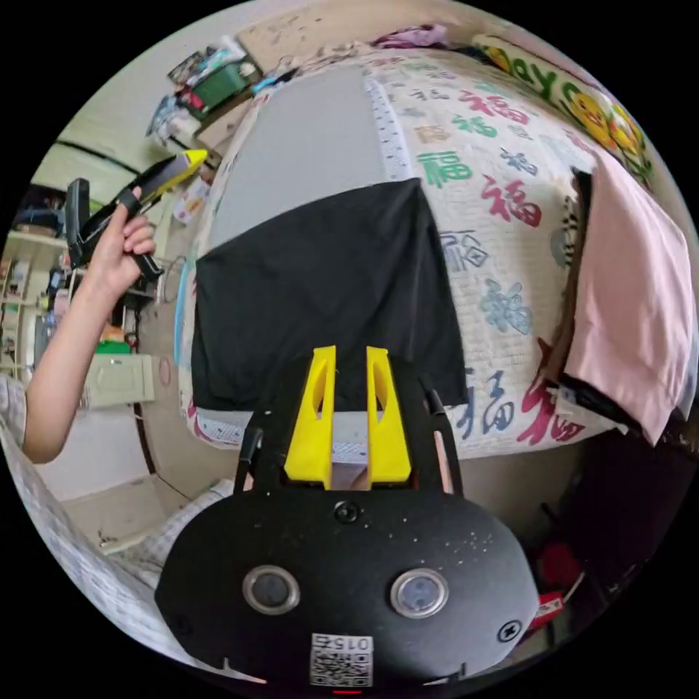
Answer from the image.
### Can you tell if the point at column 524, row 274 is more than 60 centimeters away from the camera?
nope

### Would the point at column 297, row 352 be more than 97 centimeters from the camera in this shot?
nope

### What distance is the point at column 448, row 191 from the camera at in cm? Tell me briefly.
Approximately 33.7 centimeters.

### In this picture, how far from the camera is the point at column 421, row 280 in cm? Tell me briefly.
Looks like 35.3 centimeters.

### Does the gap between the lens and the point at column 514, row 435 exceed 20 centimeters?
yep

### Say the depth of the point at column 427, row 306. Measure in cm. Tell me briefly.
Roughly 35.3 centimeters from the viewpoint.

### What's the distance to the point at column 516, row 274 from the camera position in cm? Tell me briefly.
About 30.4 centimeters from the camera.

